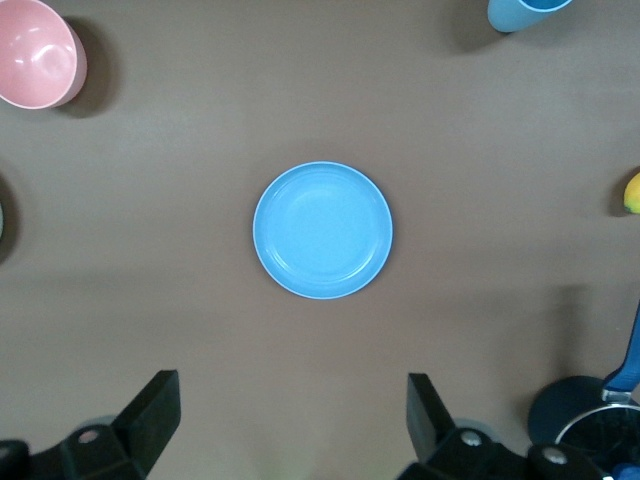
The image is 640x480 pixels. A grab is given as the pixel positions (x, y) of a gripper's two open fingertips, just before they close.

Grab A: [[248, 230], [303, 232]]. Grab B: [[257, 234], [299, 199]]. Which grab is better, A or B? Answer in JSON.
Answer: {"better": "A", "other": "too_narrow"}

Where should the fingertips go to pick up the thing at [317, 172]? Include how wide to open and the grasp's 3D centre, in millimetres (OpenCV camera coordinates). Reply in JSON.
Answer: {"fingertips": [[251, 208], [304, 225]], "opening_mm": 83, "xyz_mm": [-66, -37, 577]}

